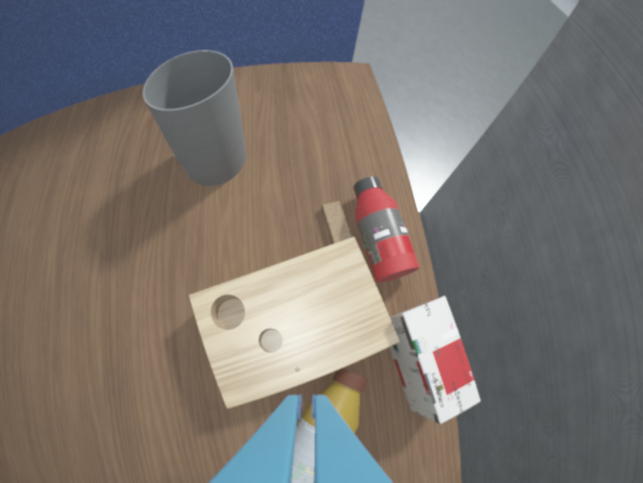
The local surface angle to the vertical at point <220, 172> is 3°.
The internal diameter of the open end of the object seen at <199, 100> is 82 mm.
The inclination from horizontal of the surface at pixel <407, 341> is 89°.
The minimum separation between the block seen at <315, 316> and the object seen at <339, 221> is 5 mm.
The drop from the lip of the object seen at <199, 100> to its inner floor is 124 mm.
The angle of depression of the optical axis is 70°.
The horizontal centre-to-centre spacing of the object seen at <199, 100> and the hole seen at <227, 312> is 191 mm.
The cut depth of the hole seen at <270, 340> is 21 mm.
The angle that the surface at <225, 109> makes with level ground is 90°.
